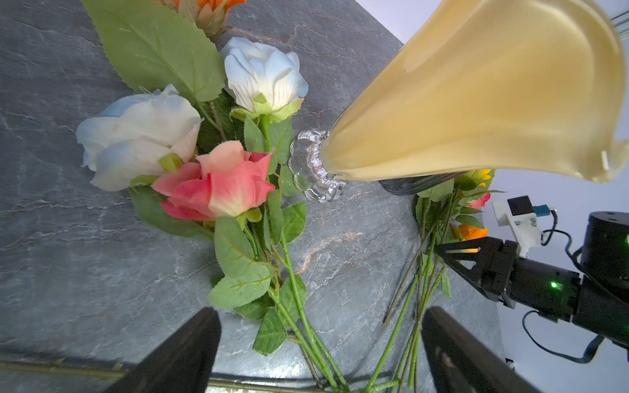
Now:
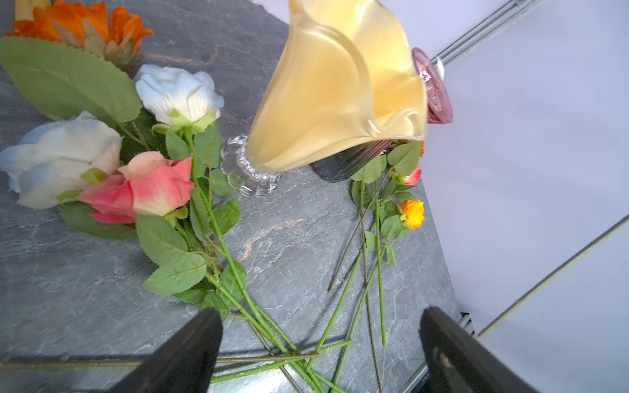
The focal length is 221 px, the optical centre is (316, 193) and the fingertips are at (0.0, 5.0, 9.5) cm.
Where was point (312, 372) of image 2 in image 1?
out of view
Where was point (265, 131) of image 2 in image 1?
[365, 132]
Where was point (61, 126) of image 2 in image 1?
[148, 101]
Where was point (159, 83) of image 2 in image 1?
[247, 60]
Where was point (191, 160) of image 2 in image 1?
[270, 156]
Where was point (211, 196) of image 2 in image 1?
[280, 198]
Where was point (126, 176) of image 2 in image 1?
[205, 167]
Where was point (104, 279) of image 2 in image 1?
[163, 278]
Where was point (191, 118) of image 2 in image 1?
[273, 106]
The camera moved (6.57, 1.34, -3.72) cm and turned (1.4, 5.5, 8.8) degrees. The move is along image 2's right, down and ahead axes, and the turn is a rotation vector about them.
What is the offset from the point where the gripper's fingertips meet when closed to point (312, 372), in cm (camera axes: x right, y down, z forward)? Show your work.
Same point in image 1: out of view, so can't triangulate
Depth ≈ 29.0 cm
Right of the camera ≈ -0.6 cm
Down from the camera ≈ 22.1 cm
Offset = (right, down, depth) - fingertips = (-0.6, 22.1, 29.0) - (0.0, 5.0, 9.5) = (-0.6, 17.1, 19.5) cm
Between the fingers? no
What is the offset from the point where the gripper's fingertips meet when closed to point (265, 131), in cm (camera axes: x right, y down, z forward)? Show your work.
Same point in image 1: (365, 132)
Lens distortion: small
Without the rotation = (365, 132) rotated by (-1.4, -5.5, -8.8) degrees = (334, 134)
Shift in x = 334 - 265 = 69 px
Pixels from centre = 334 - 316 = 18 px
Depth = (focal length × move right - pixels from centre × move ahead) / shift = (221 × 6.57 - 18 × (-3.72)) / 69 = (1451.97 - (-66.96)) / 69 = 1518.93 / 69 = 22.0 cm
Right of the camera ≈ -5.1 cm
Down from the camera ≈ -5.8 cm
Offset = (right, down, depth) - fingertips = (-5.1, -5.8, 22.0) - (0.0, 5.0, 9.5) = (-5.1, -10.8, 12.5) cm
Between the fingers? no
